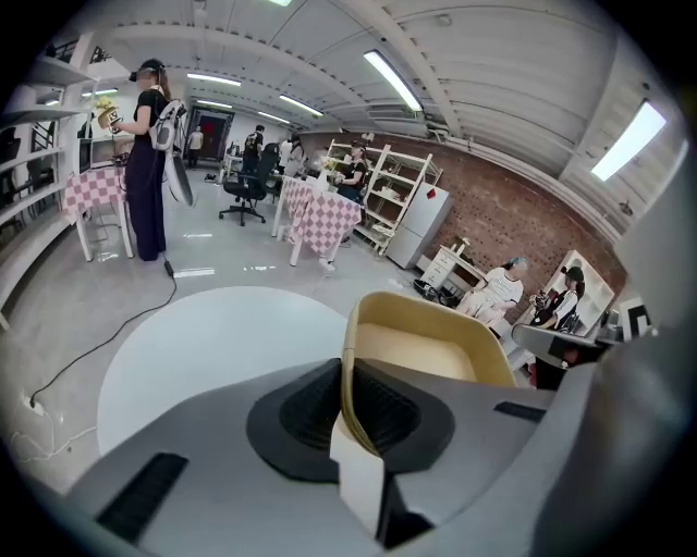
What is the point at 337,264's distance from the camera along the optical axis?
203.0 centimetres

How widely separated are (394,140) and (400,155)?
1106 millimetres

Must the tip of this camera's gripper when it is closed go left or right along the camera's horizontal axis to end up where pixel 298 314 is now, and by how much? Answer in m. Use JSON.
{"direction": "left", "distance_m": 0.102}

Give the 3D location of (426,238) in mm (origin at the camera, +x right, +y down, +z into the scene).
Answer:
(1456, -735, 2585)

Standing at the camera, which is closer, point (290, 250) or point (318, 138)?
point (290, 250)

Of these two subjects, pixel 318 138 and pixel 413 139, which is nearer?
pixel 413 139

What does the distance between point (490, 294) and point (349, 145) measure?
408.8 centimetres

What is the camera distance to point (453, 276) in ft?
8.37

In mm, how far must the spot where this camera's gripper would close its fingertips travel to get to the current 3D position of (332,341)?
231

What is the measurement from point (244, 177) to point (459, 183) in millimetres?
3422

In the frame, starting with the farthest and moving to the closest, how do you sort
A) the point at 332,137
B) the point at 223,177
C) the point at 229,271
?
the point at 332,137 → the point at 223,177 → the point at 229,271

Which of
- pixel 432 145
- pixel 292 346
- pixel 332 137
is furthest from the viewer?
pixel 332 137

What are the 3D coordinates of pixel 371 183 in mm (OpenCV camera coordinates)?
(604, -1962, 2952)

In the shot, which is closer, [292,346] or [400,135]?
[292,346]

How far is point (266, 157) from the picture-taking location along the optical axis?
1816 millimetres

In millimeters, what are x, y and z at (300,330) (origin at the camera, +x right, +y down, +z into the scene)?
(-85, 100, 323)

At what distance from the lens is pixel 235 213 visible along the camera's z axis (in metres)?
2.17

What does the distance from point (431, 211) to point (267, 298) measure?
2750mm

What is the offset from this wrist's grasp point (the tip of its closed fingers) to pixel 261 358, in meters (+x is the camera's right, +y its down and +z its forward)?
(-0.143, 0.078, 0.139)

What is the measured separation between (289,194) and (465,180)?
2953 mm

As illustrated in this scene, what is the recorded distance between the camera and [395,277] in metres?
2.42

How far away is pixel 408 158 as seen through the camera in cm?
234.7

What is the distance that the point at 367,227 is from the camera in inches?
141.03

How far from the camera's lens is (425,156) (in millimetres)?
2614

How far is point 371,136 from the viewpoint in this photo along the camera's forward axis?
2.86 metres

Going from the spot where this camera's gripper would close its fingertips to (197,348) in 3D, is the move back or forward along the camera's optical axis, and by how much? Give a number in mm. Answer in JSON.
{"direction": "forward", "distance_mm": 99}

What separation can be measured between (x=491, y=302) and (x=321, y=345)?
2011mm
